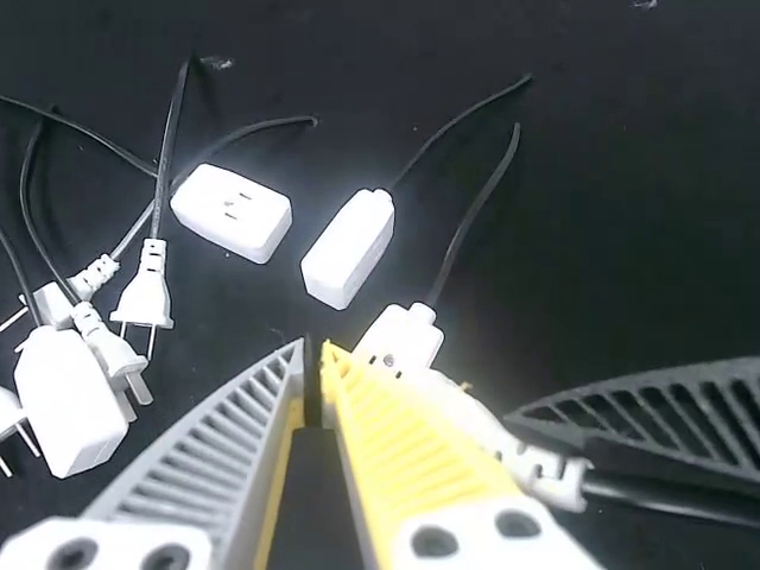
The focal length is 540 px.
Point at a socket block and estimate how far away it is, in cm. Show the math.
Position in the image: (233, 210)
Opposite edges: (178, 186), (284, 236)
Span in the image = sqrt((284 - 178)^2 + (236 - 186)^2) = 117 px
Real span ≈ 5.3 cm
Distance from the camera = focal length * real span / span in the image = 540 * 5.3 / 117 = 24.5 cm
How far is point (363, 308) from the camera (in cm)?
24.5
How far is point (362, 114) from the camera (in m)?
0.29
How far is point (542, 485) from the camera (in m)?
0.10
